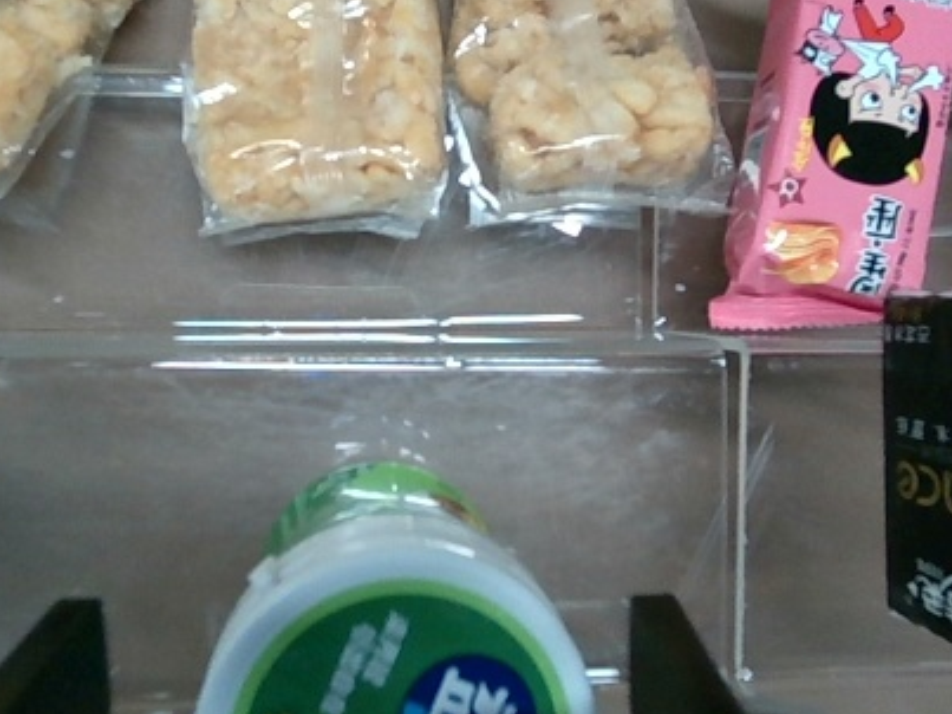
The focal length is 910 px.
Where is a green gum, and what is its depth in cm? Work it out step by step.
Position in the image: (395, 693)
Endpoints: (209, 660), (582, 660)
Span in pixels = 582 - 209 = 373 px
Actual span ~ 5.0 cm
Depth = focal length * actual span / span in pixels = 910 * 5.0 / 373 = 12.2 cm
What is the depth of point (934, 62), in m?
0.243
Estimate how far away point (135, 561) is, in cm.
27.9
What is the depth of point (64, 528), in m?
0.277
